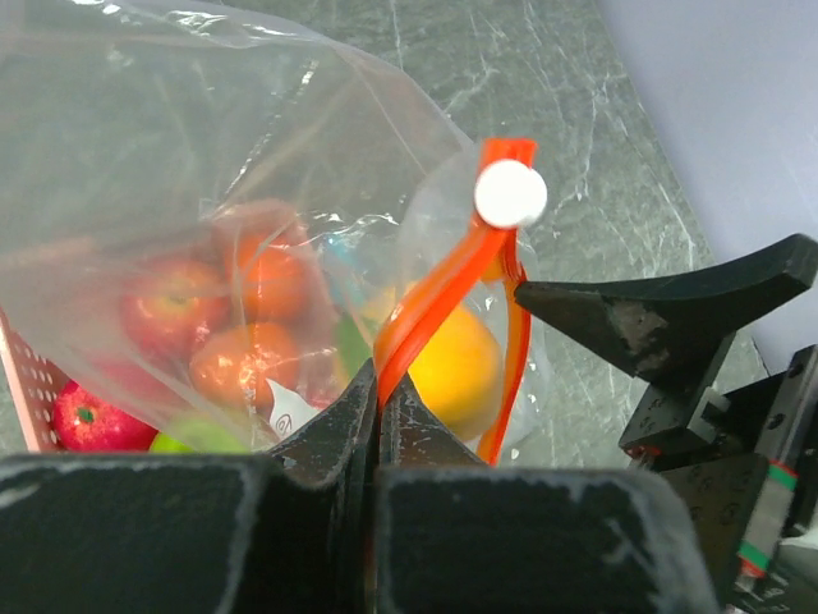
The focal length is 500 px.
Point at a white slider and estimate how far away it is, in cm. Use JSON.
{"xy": [509, 191], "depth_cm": 12.2}
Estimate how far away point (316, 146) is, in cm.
49.7
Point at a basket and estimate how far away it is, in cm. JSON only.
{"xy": [35, 380], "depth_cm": 32.4}
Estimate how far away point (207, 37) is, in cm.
49.6
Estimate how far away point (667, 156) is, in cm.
77.7
